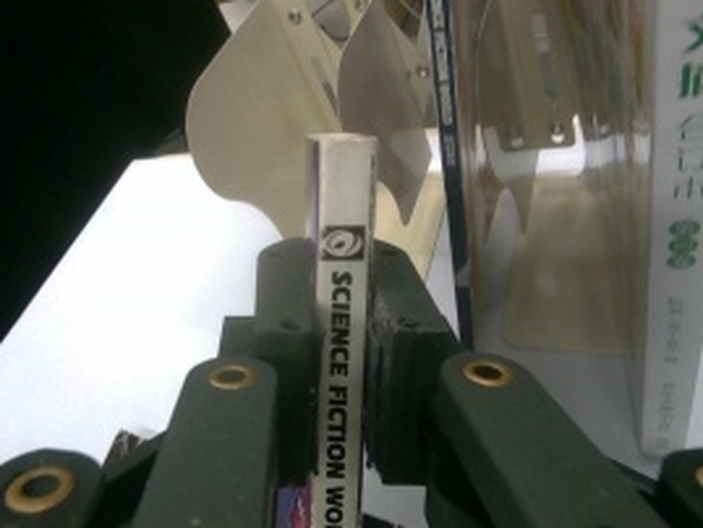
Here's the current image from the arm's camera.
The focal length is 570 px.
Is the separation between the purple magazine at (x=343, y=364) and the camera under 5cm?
nope
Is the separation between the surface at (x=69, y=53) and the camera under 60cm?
nope
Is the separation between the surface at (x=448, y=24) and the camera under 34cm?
yep
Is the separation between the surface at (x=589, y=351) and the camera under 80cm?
yep
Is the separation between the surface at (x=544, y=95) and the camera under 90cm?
yep
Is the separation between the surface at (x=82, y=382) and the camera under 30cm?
nope
